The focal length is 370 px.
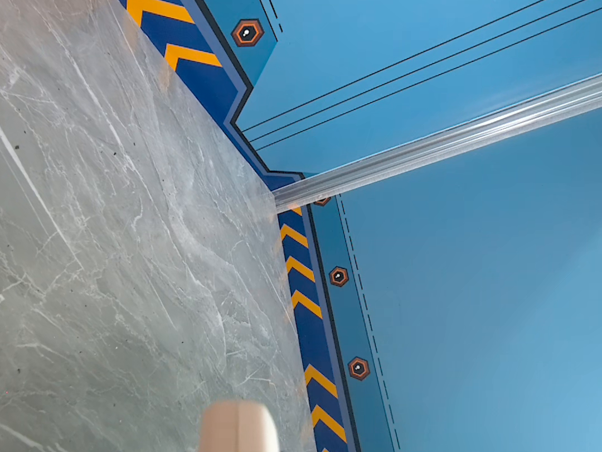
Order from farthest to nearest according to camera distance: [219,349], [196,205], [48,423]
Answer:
[196,205], [219,349], [48,423]

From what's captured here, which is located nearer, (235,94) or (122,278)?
(122,278)

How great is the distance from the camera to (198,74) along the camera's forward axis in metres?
0.592

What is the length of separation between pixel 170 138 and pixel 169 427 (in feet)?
1.046

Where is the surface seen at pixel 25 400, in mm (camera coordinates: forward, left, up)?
(190, 162, -96)

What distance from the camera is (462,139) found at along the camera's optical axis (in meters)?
0.894

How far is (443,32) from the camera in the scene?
2.154 feet

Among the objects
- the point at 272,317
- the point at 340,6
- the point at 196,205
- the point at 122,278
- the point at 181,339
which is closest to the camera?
the point at 122,278

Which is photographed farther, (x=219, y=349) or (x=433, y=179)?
(x=433, y=179)

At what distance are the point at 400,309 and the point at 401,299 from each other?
0.071ft

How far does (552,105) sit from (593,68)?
75 mm

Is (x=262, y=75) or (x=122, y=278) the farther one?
(x=262, y=75)

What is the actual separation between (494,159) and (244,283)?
24.16 inches

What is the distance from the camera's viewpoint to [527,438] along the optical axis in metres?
0.726

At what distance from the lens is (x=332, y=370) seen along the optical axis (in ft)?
2.750

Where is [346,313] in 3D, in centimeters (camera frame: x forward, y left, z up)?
(87.1, -9.7, -18.8)

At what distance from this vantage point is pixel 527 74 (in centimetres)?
79.5

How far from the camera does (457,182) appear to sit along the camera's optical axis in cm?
90.0

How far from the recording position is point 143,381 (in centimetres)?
29.3

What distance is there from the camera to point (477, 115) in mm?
876

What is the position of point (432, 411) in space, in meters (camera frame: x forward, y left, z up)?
(0.771, -0.254, -0.346)

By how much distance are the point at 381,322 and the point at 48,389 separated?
0.728m

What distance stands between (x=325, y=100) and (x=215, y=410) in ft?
2.307
